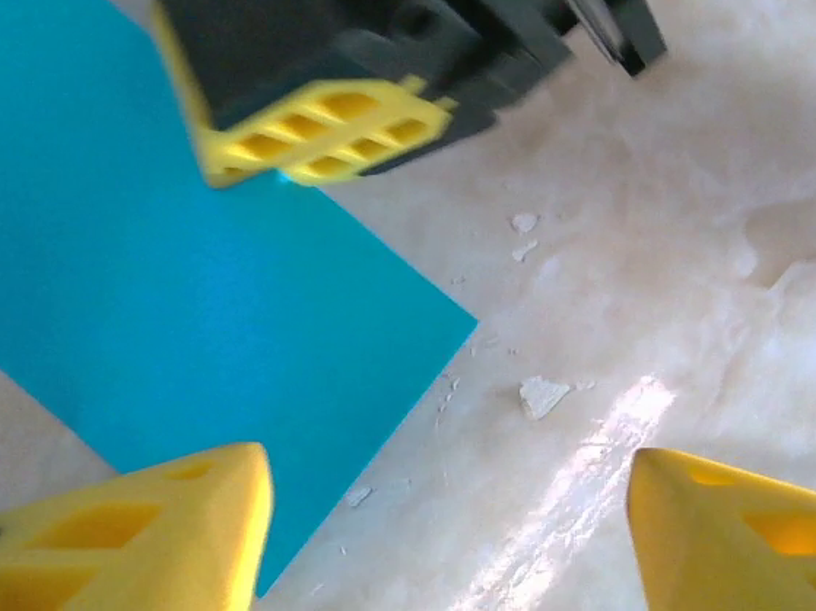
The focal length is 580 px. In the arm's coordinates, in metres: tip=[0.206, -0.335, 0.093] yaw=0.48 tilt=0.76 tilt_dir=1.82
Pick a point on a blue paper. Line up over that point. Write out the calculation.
Blue paper: pixel (183, 318)
Spot straight below the gripper: (389, 454)
Error right in the picture ≈ -0.062 m
Error up in the picture ≈ 0.037 m
Picture right, in the arm's axes = (cos(yaw), sin(yaw)) = (cos(0.48), sin(0.48)) = (0.887, 0.462)
Picture up, in the arm's axes = (-sin(yaw), cos(yaw)) = (-0.462, 0.887)
Move = error right × picture right + error up × picture up = -0.062 × (0.887, 0.462) + 0.037 × (-0.462, 0.887) = (-0.072, 0.004) m
Goal = tip + move = (0.206, -0.335) + (-0.072, 0.004) = (0.134, -0.331) m
Distance to move = √((-0.072)² + 0.004²) = 0.072 m
Already lined up (within 0.02 m)? 0.072 ≥ 0.02, so no
